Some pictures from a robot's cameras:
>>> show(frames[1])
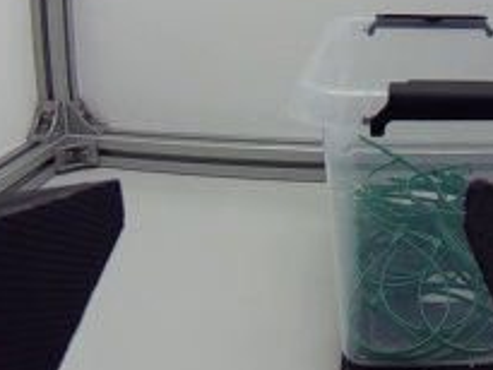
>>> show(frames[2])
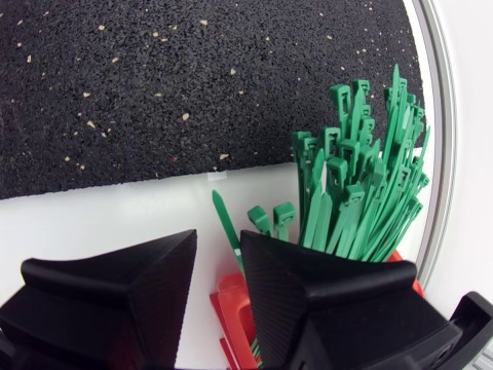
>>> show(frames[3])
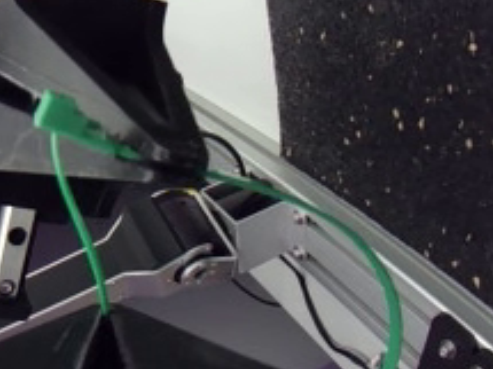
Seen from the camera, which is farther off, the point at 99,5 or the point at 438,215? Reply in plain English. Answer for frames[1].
Of the point at 99,5 and the point at 438,215, the more remote from the camera is the point at 99,5.

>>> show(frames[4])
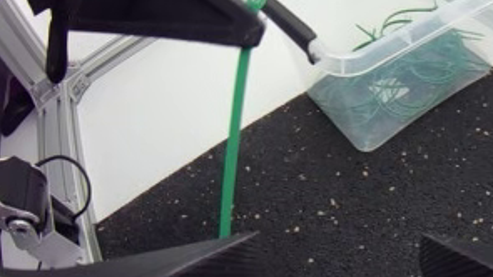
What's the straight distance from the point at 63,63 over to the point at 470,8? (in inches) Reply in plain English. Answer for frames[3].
The estimated distance from the point at 470,8 to the point at 63,63 is 9 inches.

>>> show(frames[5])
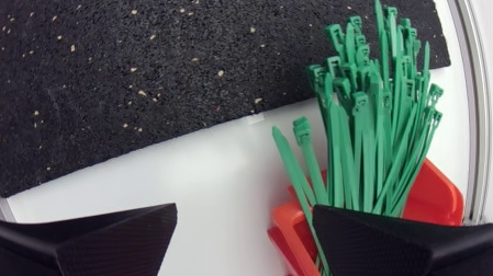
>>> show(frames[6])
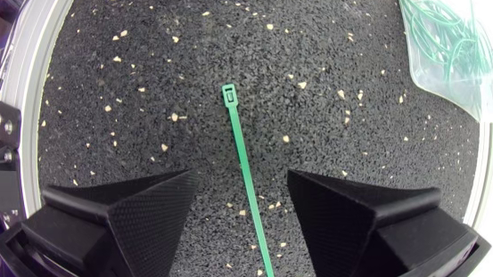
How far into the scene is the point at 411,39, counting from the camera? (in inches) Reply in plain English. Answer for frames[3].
The estimated depth of the point at 411,39 from the camera is 12 inches.

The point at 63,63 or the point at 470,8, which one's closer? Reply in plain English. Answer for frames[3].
Comparing how far the point at 470,8 and the point at 63,63 are from the camera, the nearer is the point at 63,63.

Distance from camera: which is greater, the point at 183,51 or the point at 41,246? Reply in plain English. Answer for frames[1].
Of the point at 183,51 and the point at 41,246, the one sitting further away is the point at 183,51.

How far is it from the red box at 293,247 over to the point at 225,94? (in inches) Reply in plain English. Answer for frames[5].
Straight-line distance, the red box at 293,247 to the point at 225,94: 5 inches.

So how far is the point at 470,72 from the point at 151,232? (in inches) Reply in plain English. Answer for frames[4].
The direct distance between the point at 470,72 and the point at 151,232 works out to 18 inches.

